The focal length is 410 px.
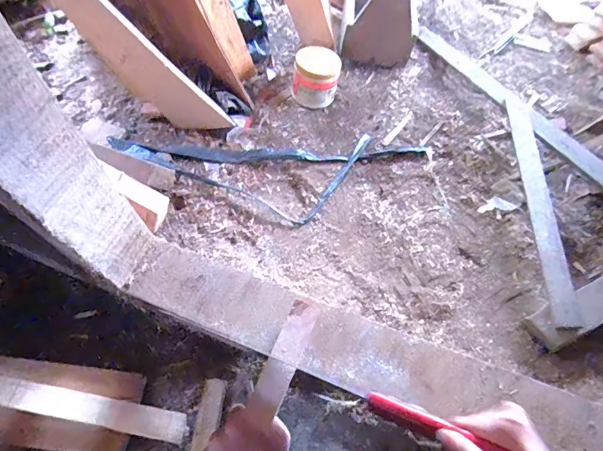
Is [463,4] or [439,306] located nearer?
[439,306]

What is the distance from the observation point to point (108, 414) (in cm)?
49.3

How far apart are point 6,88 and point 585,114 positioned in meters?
1.071

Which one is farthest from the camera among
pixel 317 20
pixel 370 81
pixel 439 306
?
pixel 370 81

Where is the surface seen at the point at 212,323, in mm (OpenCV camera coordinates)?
(-115, 127, 523)

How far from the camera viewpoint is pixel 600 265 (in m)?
0.729

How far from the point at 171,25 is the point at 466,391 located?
0.750 metres

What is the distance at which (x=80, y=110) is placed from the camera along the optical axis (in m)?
0.865

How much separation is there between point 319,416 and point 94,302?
367mm

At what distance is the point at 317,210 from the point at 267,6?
0.679 meters

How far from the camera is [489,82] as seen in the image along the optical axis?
3.052 ft

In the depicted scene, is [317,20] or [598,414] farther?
[317,20]

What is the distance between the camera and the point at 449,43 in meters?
1.076

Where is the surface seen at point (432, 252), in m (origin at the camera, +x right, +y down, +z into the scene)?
(0.239, 0.050, 0.742)

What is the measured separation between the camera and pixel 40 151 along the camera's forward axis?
365 millimetres

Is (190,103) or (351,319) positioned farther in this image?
(190,103)

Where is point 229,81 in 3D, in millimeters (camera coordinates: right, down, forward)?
(-144, -290, 812)

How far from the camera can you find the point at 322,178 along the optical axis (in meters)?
0.816

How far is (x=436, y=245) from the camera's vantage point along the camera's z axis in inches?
29.65

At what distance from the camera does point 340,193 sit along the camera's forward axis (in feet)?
2.647

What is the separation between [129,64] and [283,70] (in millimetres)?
403

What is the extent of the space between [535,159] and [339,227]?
1.333 ft

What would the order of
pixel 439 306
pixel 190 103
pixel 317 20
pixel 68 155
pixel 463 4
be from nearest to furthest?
1. pixel 68 155
2. pixel 439 306
3. pixel 190 103
4. pixel 317 20
5. pixel 463 4
